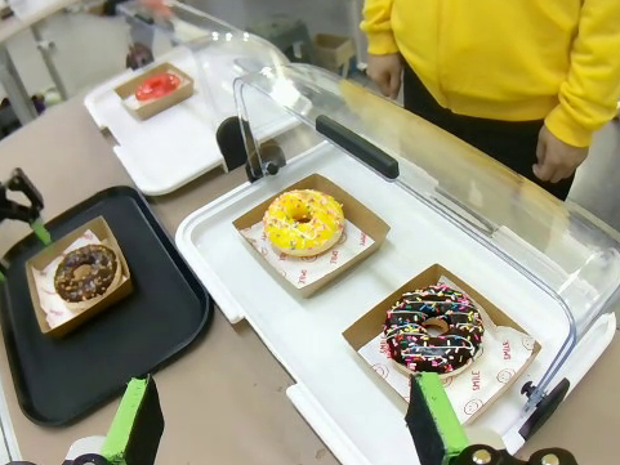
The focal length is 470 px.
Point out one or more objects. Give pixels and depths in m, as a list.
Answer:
- white lidded tray (326, 345): 0.454 m

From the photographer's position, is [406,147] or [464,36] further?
[464,36]

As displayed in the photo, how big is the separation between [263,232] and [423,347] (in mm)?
251

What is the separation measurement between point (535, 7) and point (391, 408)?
0.48m

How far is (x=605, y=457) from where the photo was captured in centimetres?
32.5

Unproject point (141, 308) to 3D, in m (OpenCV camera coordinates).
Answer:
(-0.200, 0.090, 0.525)

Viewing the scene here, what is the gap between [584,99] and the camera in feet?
1.66

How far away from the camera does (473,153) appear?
38.0 cm

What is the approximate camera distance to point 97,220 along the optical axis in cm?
59.8

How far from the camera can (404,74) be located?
0.79m

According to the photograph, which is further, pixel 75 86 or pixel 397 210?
pixel 75 86

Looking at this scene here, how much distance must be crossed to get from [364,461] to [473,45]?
0.51 meters

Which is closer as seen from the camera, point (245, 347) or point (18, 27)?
point (245, 347)

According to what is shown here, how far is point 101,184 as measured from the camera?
71.6cm

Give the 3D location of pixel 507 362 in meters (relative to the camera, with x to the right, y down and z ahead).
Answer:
(0.186, 0.122, 0.401)

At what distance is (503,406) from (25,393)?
1.709 ft

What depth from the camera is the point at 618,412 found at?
0.35 meters

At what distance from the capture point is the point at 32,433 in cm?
42.3
